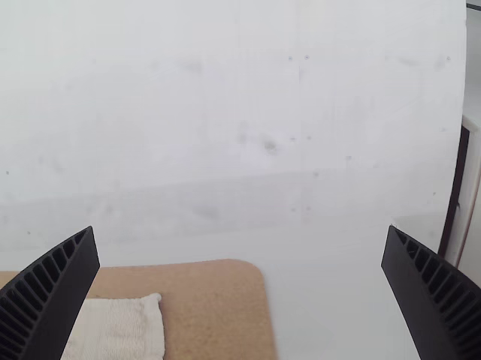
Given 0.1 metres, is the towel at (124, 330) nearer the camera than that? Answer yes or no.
No

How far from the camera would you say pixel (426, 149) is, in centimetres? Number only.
74.3

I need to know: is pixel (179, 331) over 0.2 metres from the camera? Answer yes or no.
Yes

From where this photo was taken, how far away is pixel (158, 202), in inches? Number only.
29.8

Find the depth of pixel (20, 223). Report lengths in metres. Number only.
0.761

